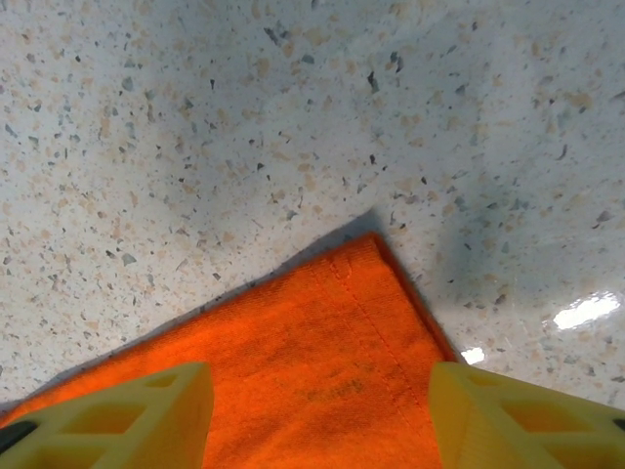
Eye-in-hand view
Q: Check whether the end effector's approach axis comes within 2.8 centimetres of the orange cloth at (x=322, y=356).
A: Yes.
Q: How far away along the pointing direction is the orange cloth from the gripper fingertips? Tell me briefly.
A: 2.3 centimetres more.
